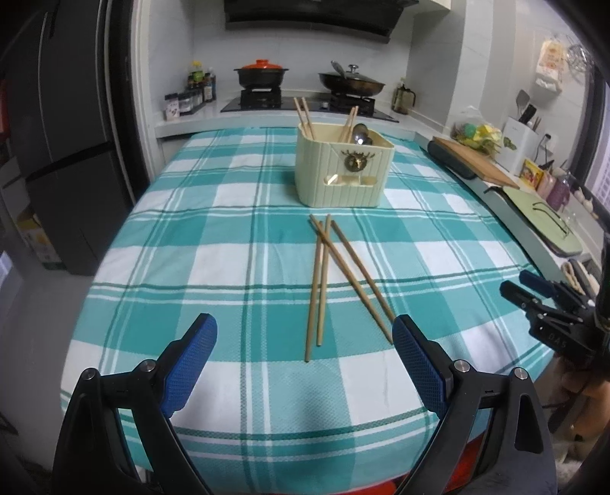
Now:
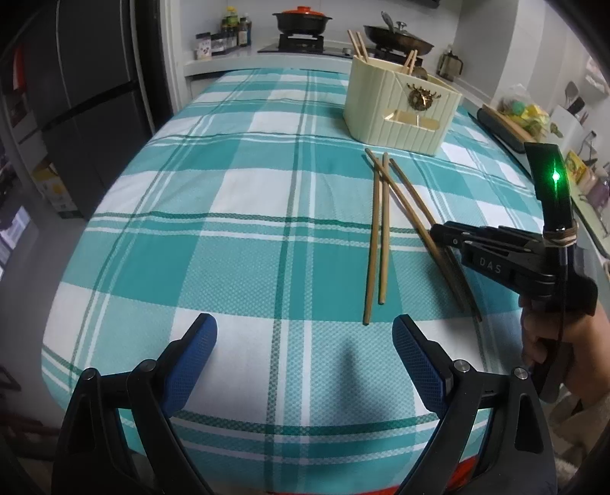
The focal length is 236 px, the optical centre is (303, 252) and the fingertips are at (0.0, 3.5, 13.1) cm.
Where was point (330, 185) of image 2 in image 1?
[279, 254]
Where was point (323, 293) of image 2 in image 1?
[274, 341]
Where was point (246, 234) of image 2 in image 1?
[216, 301]
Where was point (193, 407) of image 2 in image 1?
[185, 423]
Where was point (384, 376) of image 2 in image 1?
[323, 397]
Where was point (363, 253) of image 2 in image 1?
[305, 308]
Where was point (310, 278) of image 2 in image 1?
[264, 332]
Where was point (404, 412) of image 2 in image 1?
[342, 422]
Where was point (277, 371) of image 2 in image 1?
[245, 397]
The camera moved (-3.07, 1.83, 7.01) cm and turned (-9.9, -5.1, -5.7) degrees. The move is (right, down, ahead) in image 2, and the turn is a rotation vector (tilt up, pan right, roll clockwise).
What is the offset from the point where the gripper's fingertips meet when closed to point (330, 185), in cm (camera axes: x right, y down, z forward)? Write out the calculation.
Same point in image 1: (279, 254)
Lens distortion: small
Without the rotation = (279, 254) rotated by (9.9, 5.1, 5.7) degrees = (302, 212)
Disparity in x = 302 - 330 = -28 px
Pixels from centre = 302 - 303 = -1 px
Depth = (focal length * move right - pixels from centre * move ahead) / disparity = (236 * (-3.07) - (-1) * 7.01) / (-28) = (-724.52 - (-7.01)) / (-28) = -717.51 / (-28) = 25.6 cm
Right of the camera ≈ 3.1 cm
Down from the camera ≈ -7.5 cm
Offset = (right, down, depth) - fingertips = (3.1, -7.5, 25.6) - (0.0, 3.5, 13.1) = (3.1, -11.0, 12.5) cm
Between the fingers? no
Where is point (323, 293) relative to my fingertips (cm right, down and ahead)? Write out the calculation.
Same point in image 1: (274, 341)
Lens distortion: too large to triangulate
Estimated depth ≈ 17.7 cm
Right of the camera = (x - centre x) * depth / focal length = (323 - 303) * 17.7 / 236 = 1.5 cm
Down from the camera = (y - centre y) * depth / focal length = (293 - 252) * 17.7 / 236 = 3.1 cm
Offset = (right, down, depth) - fingertips = (1.5, 3.1, 17.7) - (0.0, 3.5, 13.1) = (1.5, -0.4, 4.6) cm
Between the fingers? no
